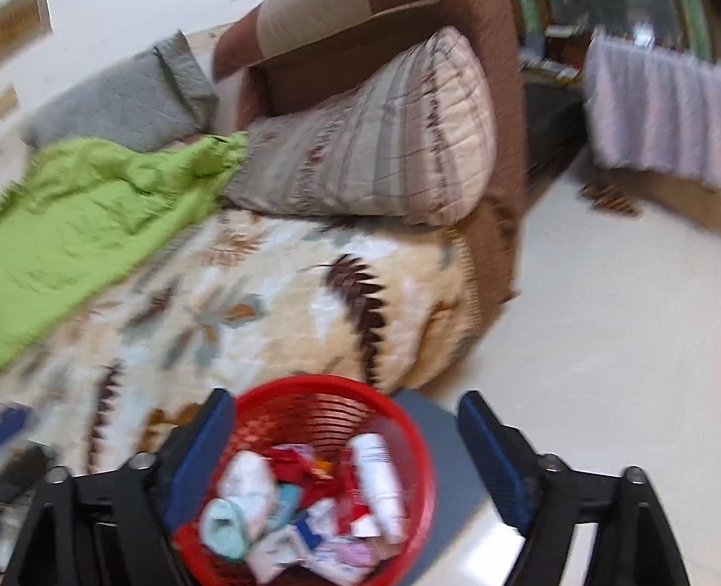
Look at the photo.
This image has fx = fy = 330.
the white bottle at (379, 481) depth = 235 mm
the white bottle at (379, 481) ↔ the grey mat at (438, 433) distance = 181 mm
d(the leaf-pattern blanket at (271, 319), the pale purple crumpled scrap at (352, 557)) = 267 mm
pixel (286, 440) camera depth = 307 mm
point-to-point distance the striped pillow at (379, 157)–the white glove at (249, 487) = 411 mm
